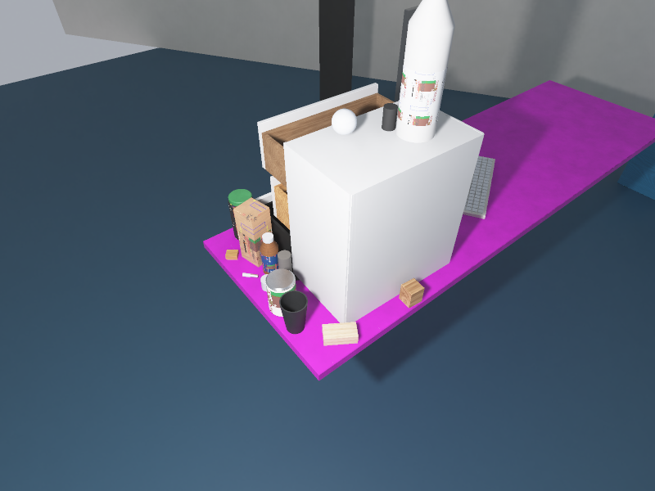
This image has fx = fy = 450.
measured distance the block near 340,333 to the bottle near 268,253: 29 cm
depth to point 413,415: 193 cm
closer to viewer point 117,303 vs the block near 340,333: the block near 340,333
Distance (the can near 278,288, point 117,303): 165 cm
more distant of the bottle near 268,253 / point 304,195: the bottle near 268,253
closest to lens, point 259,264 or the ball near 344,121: the ball near 344,121
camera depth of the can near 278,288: 108 cm
